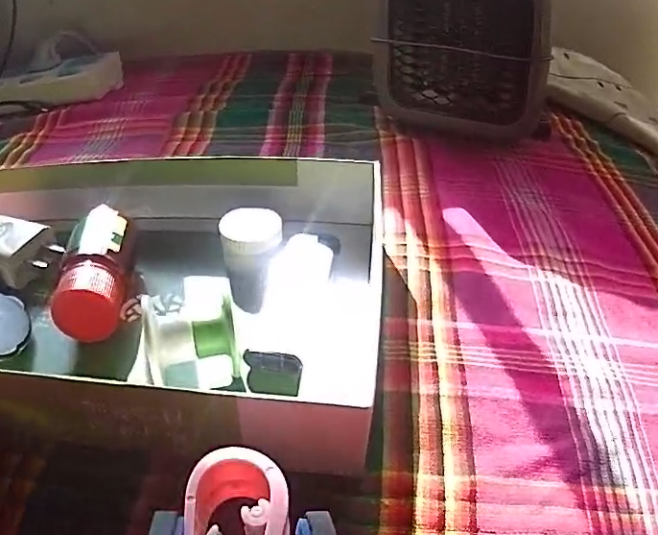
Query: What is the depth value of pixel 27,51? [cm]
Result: 55.4cm
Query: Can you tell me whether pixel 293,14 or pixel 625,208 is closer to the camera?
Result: pixel 625,208
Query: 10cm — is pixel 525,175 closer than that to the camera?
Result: no
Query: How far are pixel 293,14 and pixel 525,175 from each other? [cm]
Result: 30.5cm
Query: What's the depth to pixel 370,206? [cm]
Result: 28.6cm
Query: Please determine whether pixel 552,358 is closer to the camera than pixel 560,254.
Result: yes
